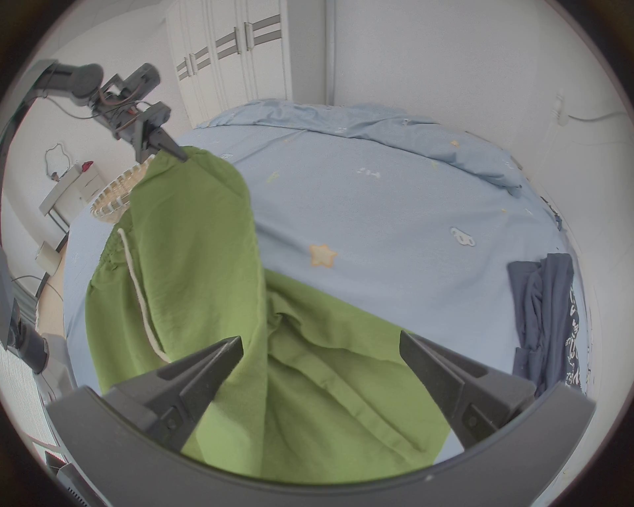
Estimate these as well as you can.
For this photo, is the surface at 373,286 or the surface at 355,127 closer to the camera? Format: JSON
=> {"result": "surface at 373,286"}
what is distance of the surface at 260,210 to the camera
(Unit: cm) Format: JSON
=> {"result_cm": 26.9}
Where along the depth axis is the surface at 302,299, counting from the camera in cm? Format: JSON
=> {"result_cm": 15.6}
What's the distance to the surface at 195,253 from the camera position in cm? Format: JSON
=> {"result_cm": 16.9}
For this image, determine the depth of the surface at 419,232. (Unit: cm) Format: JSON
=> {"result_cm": 23.6}
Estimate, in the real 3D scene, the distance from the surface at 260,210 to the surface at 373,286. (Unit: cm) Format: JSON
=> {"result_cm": 20.8}
